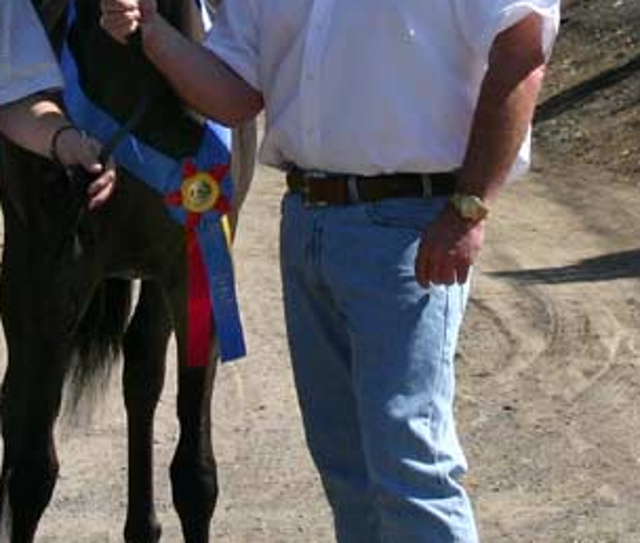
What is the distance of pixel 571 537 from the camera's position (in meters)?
7.30

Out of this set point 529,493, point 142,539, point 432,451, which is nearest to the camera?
point 432,451

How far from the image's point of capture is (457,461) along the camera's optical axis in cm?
502

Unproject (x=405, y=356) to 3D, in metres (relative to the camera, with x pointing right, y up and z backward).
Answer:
(0.18, -0.18, -4.94)

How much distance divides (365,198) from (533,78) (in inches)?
17.6

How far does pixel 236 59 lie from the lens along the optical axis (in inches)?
209

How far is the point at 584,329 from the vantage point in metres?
11.0

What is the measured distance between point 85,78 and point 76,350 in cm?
133

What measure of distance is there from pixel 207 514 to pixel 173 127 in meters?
0.98

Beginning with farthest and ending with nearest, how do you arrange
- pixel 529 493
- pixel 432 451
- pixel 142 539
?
pixel 529 493
pixel 142 539
pixel 432 451

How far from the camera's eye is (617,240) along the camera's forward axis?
45.8 ft

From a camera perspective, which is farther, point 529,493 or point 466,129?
point 529,493

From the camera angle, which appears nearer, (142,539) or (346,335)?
(346,335)

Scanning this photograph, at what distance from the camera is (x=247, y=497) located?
785 cm

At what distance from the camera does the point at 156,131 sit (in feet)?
18.8

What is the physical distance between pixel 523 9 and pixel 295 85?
58 cm

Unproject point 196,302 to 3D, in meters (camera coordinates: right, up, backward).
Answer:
(-0.31, -0.08, -5.76)

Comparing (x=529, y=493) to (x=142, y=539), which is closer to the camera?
(x=142, y=539)

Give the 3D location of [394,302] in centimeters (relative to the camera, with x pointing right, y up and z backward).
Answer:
(16, -6, -495)

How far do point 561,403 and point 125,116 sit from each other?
13.1 feet

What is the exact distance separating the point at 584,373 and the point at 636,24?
14.0 metres

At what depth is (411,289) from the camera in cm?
496

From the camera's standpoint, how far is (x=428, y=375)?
4.97 m
